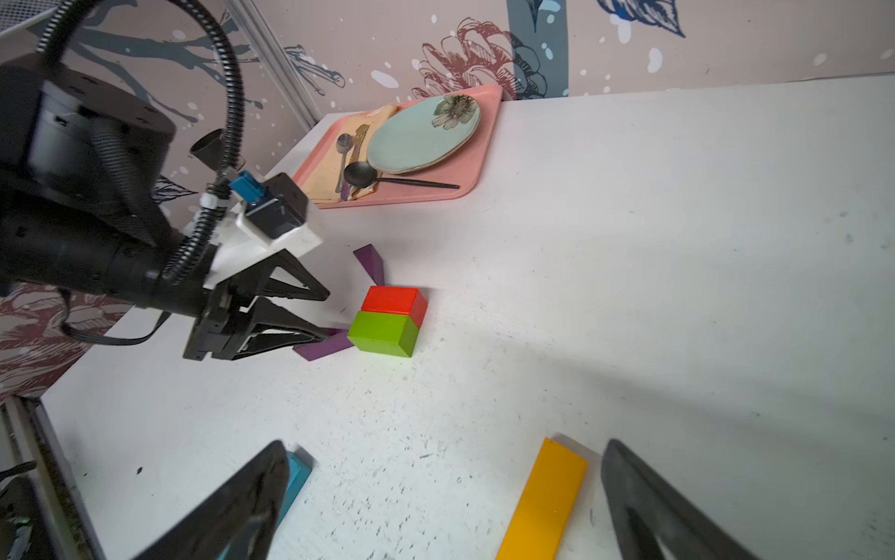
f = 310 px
* **fingertip-to-yellow bar distance:** 14.8 centimeters
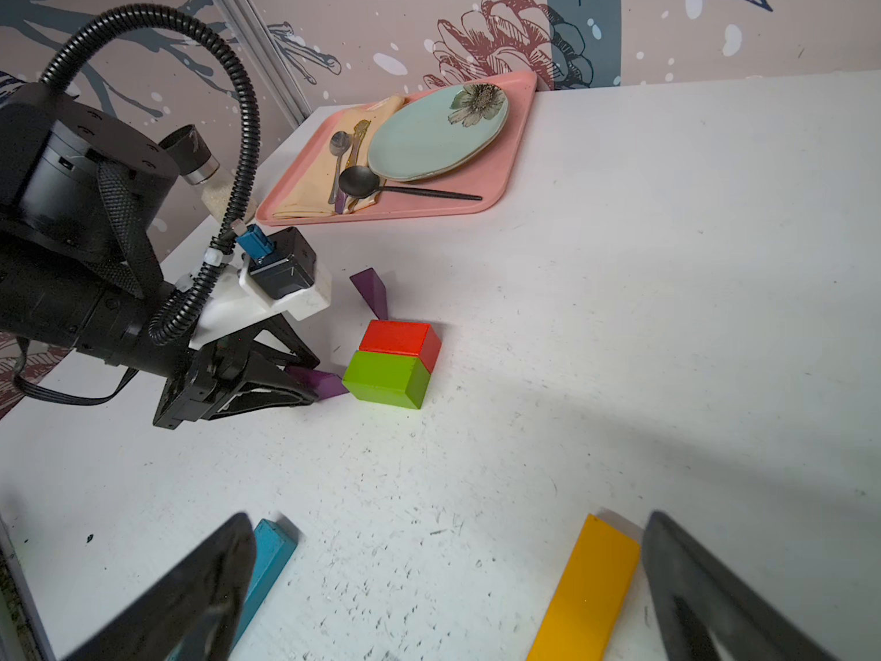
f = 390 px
* **fingertip-to-yellow bar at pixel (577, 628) distance:** 15.0 centimeters
